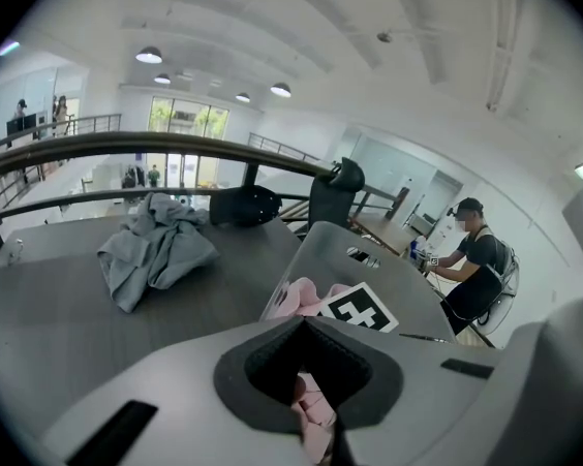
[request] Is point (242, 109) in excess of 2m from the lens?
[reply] yes
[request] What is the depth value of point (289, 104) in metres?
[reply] 4.30m
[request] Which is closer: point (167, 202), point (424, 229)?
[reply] point (167, 202)
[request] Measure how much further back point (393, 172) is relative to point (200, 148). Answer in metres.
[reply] 3.43m
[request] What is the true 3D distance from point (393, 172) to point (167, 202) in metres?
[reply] 5.22m
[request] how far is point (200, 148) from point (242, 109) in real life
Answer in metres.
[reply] 6.71m
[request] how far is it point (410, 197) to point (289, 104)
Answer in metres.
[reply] 4.75m
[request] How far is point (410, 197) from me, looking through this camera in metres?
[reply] 3.72m
